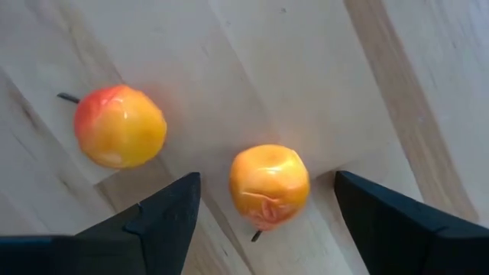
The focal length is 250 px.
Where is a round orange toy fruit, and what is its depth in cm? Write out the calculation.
Pixel: (119, 121)
Opposite edges: (111, 87), (128, 166)
Size in pixels = √((128 − 111)² + (166 − 87)²) = 81 px
Real size ≈ 2.9 cm
Distance from the camera = focal length × real size / size in pixels = 250 × 2.9 / 81 = 9.0 cm
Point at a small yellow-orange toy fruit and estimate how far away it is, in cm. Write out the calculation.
Pixel: (269, 178)
Opposite edges: (249, 149), (288, 219)
Size in pixels = √((288 − 249)² + (219 − 149)²) = 80 px
Real size ≈ 3.0 cm
Distance from the camera = focal length × real size / size in pixels = 250 × 3.0 / 80 = 9.4 cm
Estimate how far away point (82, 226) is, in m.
0.125
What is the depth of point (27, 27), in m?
0.099
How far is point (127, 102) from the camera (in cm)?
8.4
